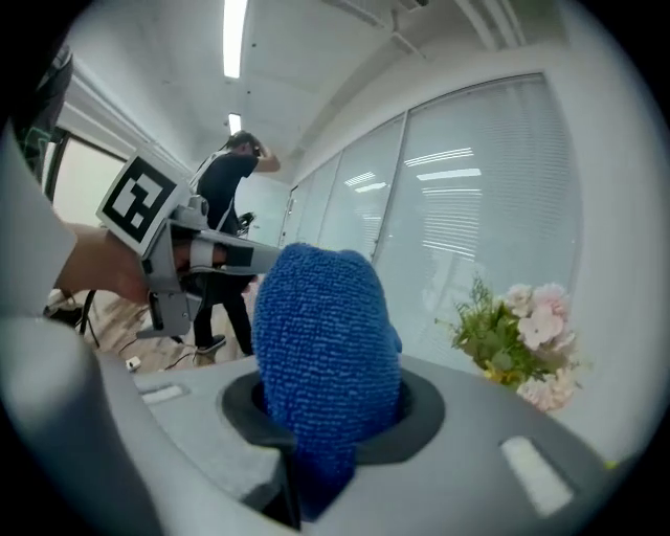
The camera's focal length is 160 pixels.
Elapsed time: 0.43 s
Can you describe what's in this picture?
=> A wide-angle view from a gripper shows a fuzzy blue cloth item between its jaws, with a person in dark clothes, a hand holding a device, flowers and glass panels with blinds in an indoor room.
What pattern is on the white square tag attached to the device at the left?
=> A black and white blocky marker
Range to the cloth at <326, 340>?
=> roughly 5.6 cm
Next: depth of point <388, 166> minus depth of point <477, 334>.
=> roughly 93.9 cm
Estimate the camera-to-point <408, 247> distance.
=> roughly 91.6 cm
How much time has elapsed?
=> 0.43 s
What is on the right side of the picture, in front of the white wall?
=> A bunch of flowers with green leaves
